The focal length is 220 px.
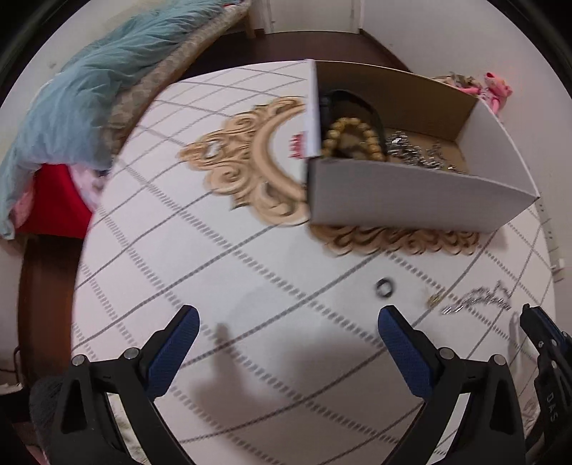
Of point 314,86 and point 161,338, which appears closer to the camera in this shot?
point 161,338

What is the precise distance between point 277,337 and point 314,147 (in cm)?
11.1

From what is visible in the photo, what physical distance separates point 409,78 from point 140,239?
27.7cm

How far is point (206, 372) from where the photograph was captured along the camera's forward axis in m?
0.123

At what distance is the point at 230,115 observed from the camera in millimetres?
212

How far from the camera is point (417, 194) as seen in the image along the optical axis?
10.5 cm

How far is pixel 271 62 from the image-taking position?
0.263 meters

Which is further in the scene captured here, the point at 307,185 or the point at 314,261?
the point at 314,261

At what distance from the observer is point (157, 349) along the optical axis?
0.224ft

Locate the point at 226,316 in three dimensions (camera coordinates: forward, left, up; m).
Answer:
(0.137, 0.041, -0.049)

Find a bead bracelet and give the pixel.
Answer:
(352,138)

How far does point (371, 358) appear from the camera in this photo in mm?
120

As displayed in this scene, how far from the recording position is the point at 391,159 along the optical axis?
17.2 centimetres

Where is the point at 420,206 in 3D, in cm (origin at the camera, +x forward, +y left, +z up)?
(11.6, -8.2, 2.2)

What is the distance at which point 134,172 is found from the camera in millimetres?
196

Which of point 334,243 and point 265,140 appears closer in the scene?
point 334,243

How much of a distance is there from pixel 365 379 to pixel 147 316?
0.164 m

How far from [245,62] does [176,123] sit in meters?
1.465
